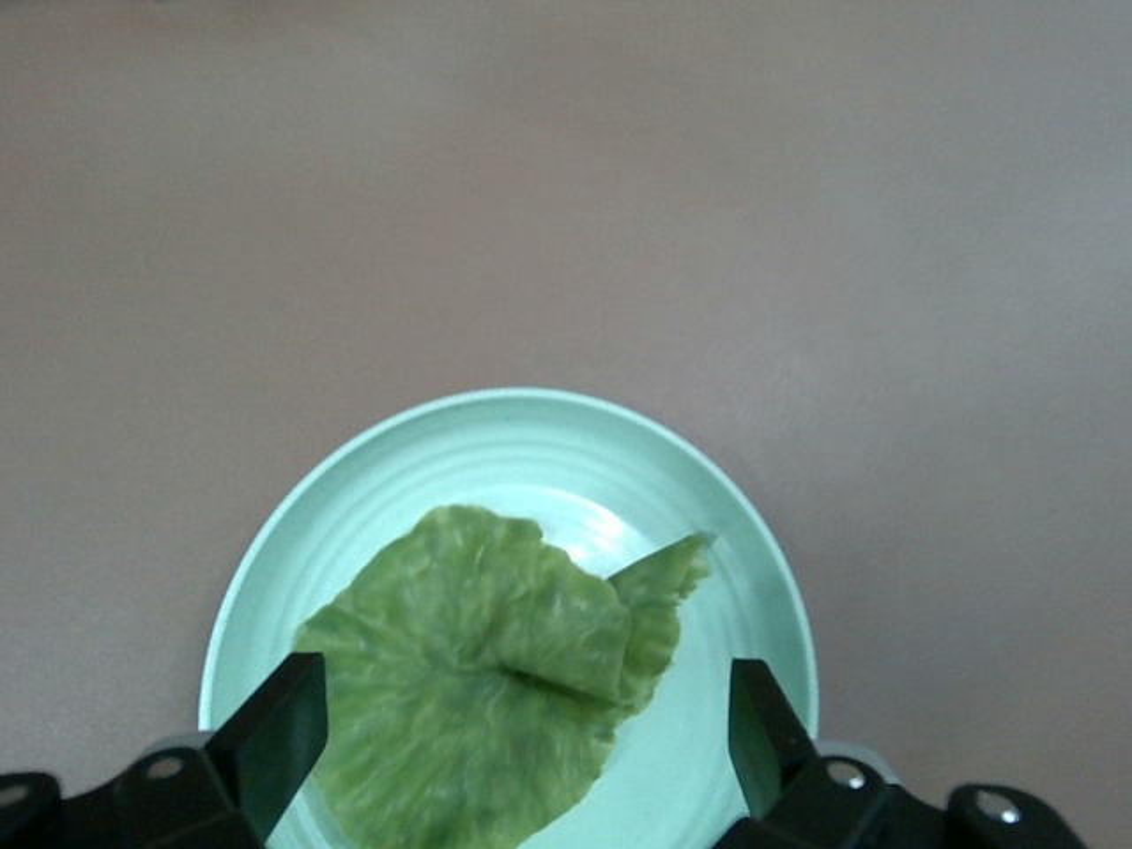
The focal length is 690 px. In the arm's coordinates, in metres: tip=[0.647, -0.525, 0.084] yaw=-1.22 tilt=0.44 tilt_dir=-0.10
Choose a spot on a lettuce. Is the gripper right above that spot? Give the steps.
Lettuce: pixel (496, 692)
Spot straight below the gripper: (499, 679)
Gap right in the image ~ -0.002 m
Gap up in the image ~ -0.005 m
Image right, in the arm's axes = (cos(yaw), sin(yaw)) = (cos(-1.22), sin(-1.22)) = (0.344, -0.939)
Image up, in the arm's axes = (-sin(yaw), cos(yaw)) = (0.939, 0.344)
Move = gap right * image right + gap up * image up = -0.002 * (0.344, -0.939) + (-0.005) * (0.939, 0.344) = (-0.005, 0.000) m
Target = tip + move = (0.647, -0.525) + (-0.005, 0.000) = (0.642, -0.525) m
Distance to move = sqrt((-0.005)**2 + 0.000**2) = 0.005 m
Lined up (within 0.02 m)? 0.005 < 0.02, so yes
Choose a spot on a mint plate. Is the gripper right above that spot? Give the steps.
Mint plate: pixel (515, 409)
Spot straight below the gripper: (499, 679)
Gap right in the image ~ 0.004 m
Gap up in the image ~ 0.096 m
Image right, in the arm's axes = (cos(yaw), sin(yaw)) = (cos(-1.22), sin(-1.22)) = (0.344, -0.939)
Image up, in the arm's axes = (-sin(yaw), cos(yaw)) = (0.939, 0.344)
Move = gap right * image right + gap up * image up = 0.004 * (0.344, -0.939) + 0.096 * (0.939, 0.344) = (0.092, 0.029) m
Target = tip + move = (0.647, -0.525) + (0.092, 0.029) = (0.739, -0.496) m
Distance to move = sqrt(0.092**2 + 0.029**2) = 0.096 m
Lined up (within 0.02 m)? 0.096 >= 0.02, so no
